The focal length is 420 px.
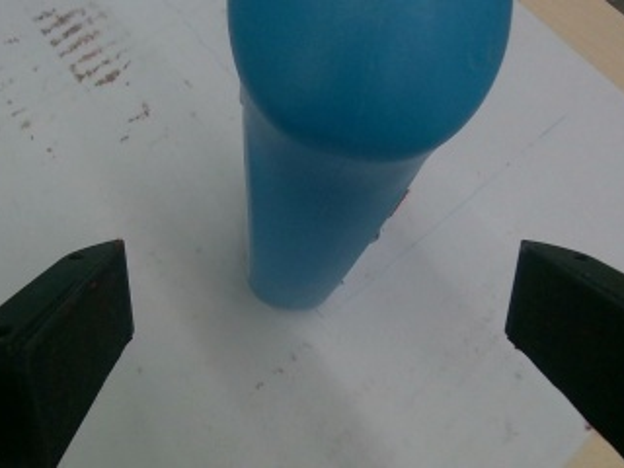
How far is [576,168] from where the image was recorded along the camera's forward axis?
26.9 centimetres

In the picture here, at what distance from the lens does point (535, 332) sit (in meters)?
0.09

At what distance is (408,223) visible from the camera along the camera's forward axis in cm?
24.1

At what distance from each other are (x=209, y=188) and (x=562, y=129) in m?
0.22

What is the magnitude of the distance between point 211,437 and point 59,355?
5.69 inches

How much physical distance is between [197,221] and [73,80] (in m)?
0.12

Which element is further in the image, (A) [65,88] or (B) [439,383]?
(A) [65,88]

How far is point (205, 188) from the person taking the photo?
0.23 metres

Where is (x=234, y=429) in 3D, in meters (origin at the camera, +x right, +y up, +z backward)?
(-0.036, -0.090, -0.192)

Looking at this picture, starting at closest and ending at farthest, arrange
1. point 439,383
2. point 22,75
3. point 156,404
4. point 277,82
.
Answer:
1. point 277,82
2. point 156,404
3. point 439,383
4. point 22,75

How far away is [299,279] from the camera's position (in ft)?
0.51

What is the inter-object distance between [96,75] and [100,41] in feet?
0.08

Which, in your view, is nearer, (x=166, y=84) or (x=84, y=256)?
(x=84, y=256)

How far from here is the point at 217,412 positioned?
0.634 ft

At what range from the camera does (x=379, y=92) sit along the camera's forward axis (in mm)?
67

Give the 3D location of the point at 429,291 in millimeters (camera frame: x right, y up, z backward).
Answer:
(61, -30, -229)

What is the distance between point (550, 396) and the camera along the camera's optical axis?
0.718ft

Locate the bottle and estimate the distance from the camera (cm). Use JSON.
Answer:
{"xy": [353, 147], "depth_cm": 7.3}
